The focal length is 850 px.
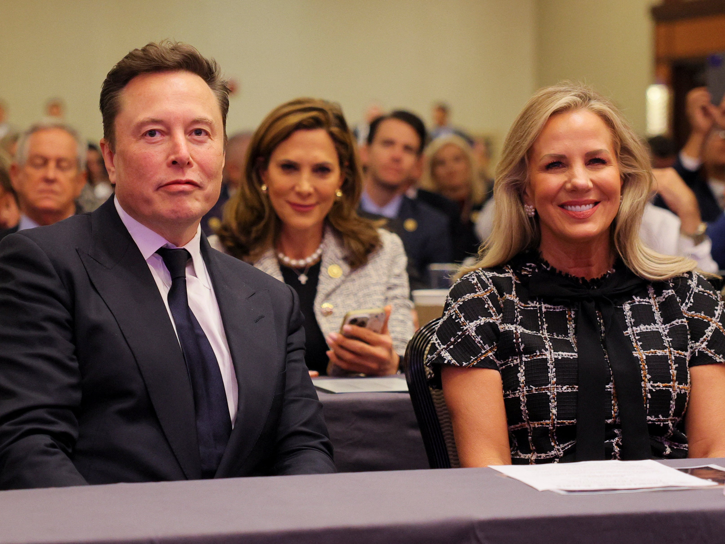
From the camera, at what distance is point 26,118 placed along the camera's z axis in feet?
36.3

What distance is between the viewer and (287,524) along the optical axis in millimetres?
1002

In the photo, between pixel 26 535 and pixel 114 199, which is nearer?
pixel 26 535

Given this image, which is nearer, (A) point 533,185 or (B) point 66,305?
(B) point 66,305

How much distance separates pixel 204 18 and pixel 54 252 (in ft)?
35.2

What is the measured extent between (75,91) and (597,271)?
1031 centimetres

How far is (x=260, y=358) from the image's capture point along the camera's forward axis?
5.63 ft

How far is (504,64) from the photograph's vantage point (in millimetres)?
12625

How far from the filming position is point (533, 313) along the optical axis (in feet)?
6.50

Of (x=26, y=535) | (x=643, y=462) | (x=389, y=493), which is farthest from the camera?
(x=643, y=462)

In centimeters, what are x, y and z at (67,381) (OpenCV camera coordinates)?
(-51, 19, 147)

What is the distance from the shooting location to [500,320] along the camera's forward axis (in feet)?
6.40

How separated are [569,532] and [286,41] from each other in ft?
37.7

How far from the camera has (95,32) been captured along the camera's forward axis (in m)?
11.2

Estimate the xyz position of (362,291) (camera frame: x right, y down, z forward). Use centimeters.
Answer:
(0, 7, 310)

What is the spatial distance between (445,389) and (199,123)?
796 millimetres

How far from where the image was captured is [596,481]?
47.4 inches

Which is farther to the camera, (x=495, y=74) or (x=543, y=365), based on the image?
(x=495, y=74)

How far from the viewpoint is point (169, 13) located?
1148cm

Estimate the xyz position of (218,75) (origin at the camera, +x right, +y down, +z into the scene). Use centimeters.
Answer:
(-31, -42, 181)

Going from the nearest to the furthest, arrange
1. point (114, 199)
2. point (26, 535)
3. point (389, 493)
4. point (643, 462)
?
point (26, 535), point (389, 493), point (643, 462), point (114, 199)

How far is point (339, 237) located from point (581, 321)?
1.43 meters

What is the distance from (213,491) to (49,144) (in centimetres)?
332
